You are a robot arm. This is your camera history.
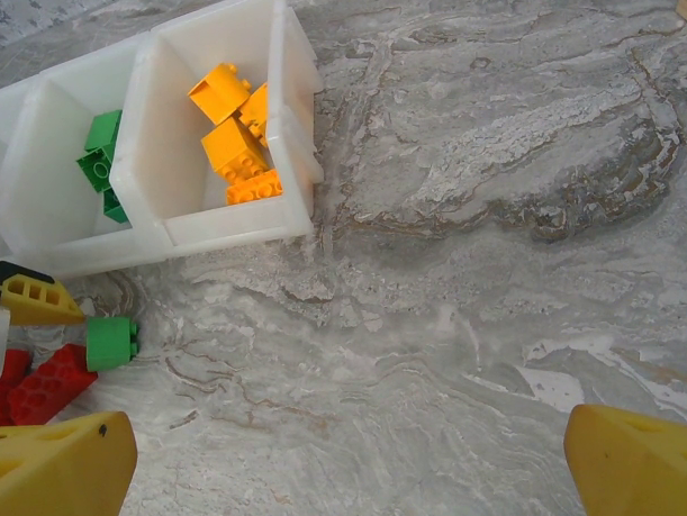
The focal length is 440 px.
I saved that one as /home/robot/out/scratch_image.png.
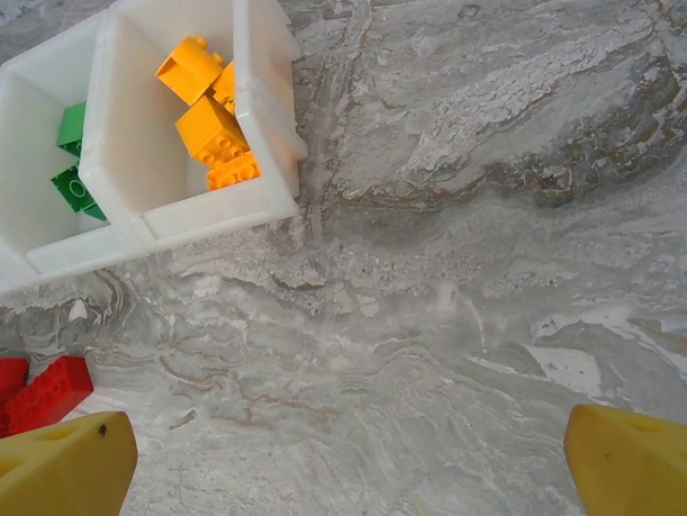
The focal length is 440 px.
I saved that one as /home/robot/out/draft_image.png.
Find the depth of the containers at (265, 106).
Approximately 250 mm

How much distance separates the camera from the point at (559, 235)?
Approximately 231 mm

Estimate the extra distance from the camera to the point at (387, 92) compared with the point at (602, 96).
Approximately 58 mm

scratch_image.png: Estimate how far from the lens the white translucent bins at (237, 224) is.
Approximately 298 mm

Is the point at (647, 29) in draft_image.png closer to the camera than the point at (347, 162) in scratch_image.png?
Yes

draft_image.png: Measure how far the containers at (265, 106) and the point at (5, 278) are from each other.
Approximately 271 mm

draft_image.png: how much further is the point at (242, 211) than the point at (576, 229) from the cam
Approximately 46 mm

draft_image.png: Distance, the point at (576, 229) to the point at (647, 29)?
Approximately 123 mm

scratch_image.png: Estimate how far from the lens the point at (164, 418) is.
Approximately 308 mm

